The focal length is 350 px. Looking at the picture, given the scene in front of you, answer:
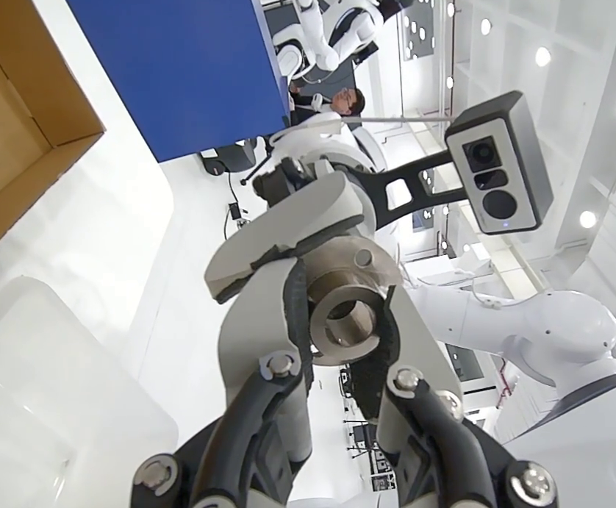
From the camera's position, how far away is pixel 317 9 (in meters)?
1.966

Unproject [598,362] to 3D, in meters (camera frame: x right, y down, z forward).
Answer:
(0.380, 0.138, 0.407)

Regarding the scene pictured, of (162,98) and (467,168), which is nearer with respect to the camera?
(467,168)

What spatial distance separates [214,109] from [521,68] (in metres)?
5.423

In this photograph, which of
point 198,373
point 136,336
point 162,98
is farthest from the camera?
point 198,373

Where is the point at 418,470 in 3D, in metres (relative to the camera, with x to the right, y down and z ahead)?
(0.025, 0.048, 0.072)

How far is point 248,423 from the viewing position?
0.077 meters

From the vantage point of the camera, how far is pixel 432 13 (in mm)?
6568

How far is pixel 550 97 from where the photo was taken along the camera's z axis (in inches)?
169.15

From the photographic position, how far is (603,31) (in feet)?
10.908

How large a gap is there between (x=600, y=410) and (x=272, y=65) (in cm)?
90.4

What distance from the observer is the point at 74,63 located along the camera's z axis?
0.508 meters

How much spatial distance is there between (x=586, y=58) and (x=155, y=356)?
193.21 inches

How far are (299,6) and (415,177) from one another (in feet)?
6.957

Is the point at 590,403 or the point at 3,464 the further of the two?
the point at 590,403

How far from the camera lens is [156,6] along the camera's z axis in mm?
774

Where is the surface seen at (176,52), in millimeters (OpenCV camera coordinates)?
(-291, -444, 834)

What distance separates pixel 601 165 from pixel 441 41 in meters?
4.241

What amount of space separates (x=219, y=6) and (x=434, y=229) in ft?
21.478

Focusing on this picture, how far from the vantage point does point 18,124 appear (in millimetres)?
379

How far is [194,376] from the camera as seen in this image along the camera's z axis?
176.5 cm

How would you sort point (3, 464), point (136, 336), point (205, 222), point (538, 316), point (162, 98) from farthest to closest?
point (205, 222), point (136, 336), point (162, 98), point (538, 316), point (3, 464)

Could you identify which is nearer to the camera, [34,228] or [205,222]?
[34,228]
